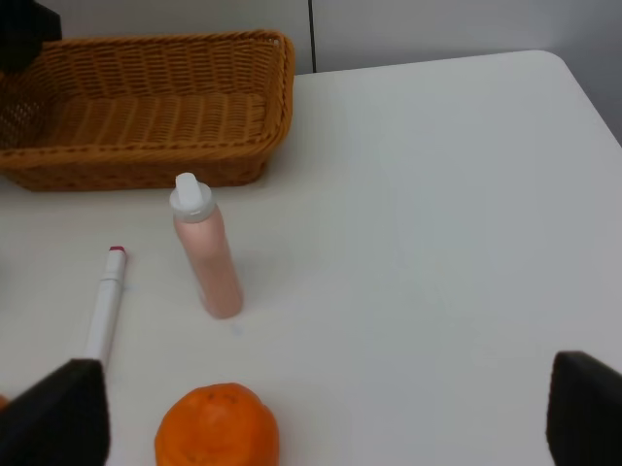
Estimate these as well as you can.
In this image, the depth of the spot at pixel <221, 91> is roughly 66 centimeters.
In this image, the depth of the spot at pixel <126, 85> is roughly 65 centimeters.
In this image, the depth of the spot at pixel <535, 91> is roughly 62 centimeters.
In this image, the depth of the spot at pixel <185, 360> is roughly 43 centimeters.
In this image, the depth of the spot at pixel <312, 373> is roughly 41 centimeters.
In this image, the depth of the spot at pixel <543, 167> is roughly 54 centimeters.
